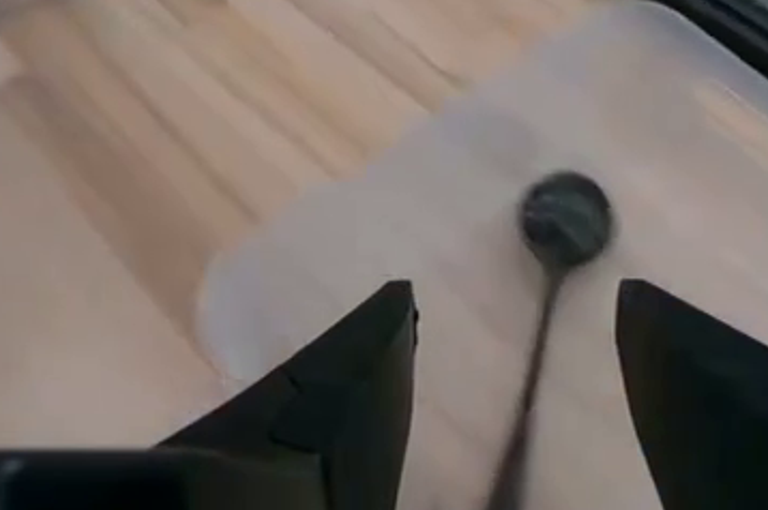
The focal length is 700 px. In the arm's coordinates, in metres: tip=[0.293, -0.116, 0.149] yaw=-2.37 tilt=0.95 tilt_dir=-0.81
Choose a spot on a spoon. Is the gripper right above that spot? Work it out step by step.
Spoon: pixel (563, 211)
Going straight down, the gripper lands at: (481, 494)
Gap right in the picture ≈ 0.035 m
Gap up in the picture ≈ 0.107 m
Picture right, in the arm's axes = (cos(yaw), sin(yaw)) = (cos(-2.37), sin(-2.37)) = (-0.717, -0.697)
Picture up, in the arm's axes = (-sin(yaw), cos(yaw)) = (0.697, -0.717)
Move = gap right × picture right + gap up × picture up = 0.035 × (-0.717, -0.697) + 0.107 × (0.697, -0.717) = (0.049, -0.101) m
Target = tip + move = (0.293, -0.116) + (0.049, -0.101) = (0.342, -0.217) m
Distance to move = √(0.049² + (-0.101)²) = 0.112 m
Lined up (within 0.02 m)? 0.112 ≥ 0.02, so no
